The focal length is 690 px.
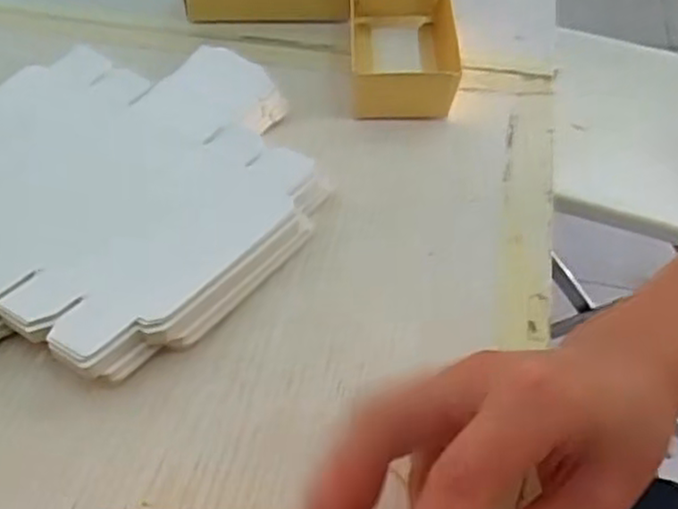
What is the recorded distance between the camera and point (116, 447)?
0.266m

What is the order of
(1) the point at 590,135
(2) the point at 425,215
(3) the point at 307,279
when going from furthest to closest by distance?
(1) the point at 590,135, (2) the point at 425,215, (3) the point at 307,279

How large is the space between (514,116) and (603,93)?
60.9 centimetres

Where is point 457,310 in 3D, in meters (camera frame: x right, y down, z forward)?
(0.055, 0.027, 0.329)

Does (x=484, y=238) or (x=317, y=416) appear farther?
(x=484, y=238)

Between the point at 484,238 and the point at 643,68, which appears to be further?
the point at 643,68

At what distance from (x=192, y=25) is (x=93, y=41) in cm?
7.1

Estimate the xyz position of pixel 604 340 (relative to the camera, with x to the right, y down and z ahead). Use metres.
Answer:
(0.095, 0.032, 0.257)

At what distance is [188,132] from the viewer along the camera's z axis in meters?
0.376

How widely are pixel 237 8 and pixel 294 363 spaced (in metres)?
0.294

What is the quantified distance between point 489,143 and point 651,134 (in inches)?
25.57

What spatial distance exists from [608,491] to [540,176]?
0.731 feet

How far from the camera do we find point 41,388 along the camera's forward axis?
0.281 meters

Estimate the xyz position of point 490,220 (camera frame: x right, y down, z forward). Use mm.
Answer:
(78, -17, 371)

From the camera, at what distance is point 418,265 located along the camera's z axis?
347 millimetres

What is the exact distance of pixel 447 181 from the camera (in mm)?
391

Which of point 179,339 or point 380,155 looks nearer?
point 179,339

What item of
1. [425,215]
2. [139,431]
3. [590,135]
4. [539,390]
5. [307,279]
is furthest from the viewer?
[590,135]

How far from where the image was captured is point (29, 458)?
26.2cm

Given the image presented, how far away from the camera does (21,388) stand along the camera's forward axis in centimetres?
28.1

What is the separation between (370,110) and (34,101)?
0.626 ft

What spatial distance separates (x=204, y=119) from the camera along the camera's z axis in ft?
1.263

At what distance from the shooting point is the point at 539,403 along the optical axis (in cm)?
19.2
